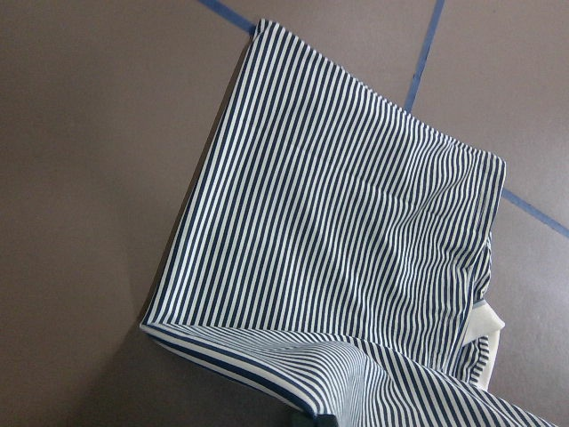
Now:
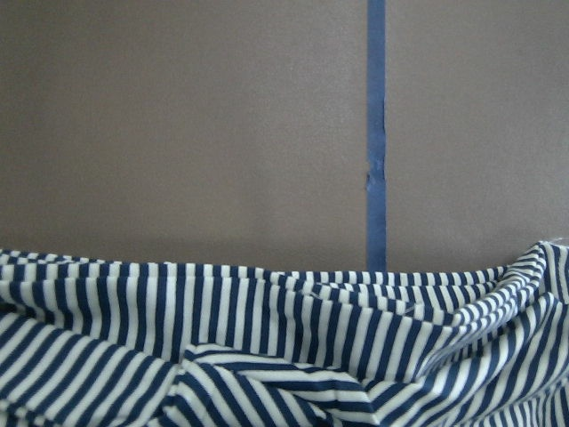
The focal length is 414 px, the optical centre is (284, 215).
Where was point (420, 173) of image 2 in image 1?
[437, 74]
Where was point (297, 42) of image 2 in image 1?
out of view
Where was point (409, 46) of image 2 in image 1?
[450, 17]
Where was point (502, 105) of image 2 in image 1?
[480, 63]
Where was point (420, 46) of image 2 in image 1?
[455, 19]
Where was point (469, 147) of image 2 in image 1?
[460, 74]
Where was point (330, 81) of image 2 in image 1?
[414, 15]
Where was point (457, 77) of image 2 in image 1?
[466, 41]
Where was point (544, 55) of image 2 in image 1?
[506, 51]
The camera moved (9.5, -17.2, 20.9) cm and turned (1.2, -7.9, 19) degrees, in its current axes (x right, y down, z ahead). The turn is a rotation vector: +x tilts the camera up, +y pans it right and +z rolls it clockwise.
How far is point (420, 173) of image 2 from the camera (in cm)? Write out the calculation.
Match in image 1: (437, 74)
Lens distortion: small
With the camera's turn undone = (437, 74) rotated by (-1.2, 7.9, -19) degrees = (446, 23)
Parallax in y = 23 − 173 = -150 px
Pixels from centre = 23 − 215 = -192 px
Depth = (focal length × move down − pixels from centre × move ahead) / parallax = (414 × (-17.2) − (-192) × 20.9) / (-150) = (-7120.8 − (-4012.8)) / (-150) = -3108 / (-150) = 20.7 cm
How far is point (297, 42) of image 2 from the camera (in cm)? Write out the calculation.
Match in image 1: out of view, so can't triangulate
Estimated depth ≈ 19.8 cm
